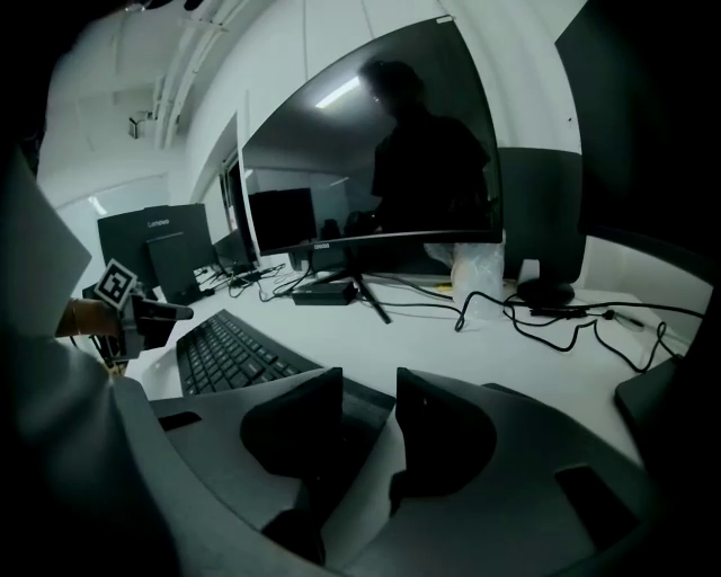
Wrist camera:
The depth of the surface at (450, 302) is 10.4 inches.
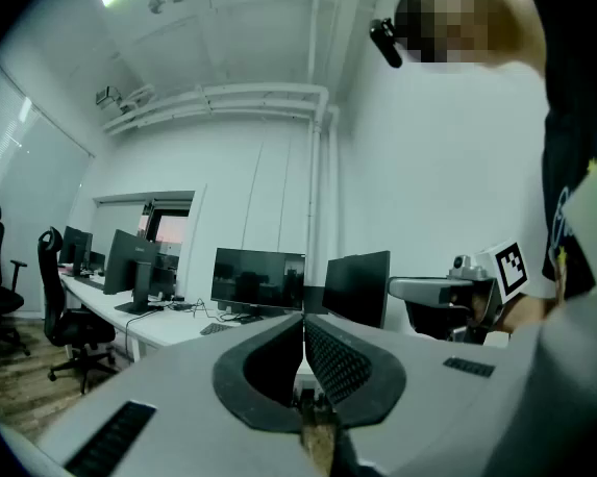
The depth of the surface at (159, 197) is 57.6 inches.
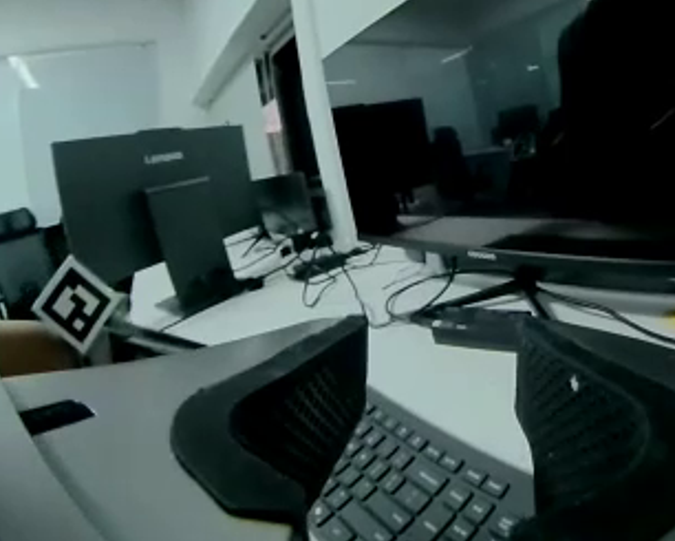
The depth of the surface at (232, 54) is 70.1 inches.
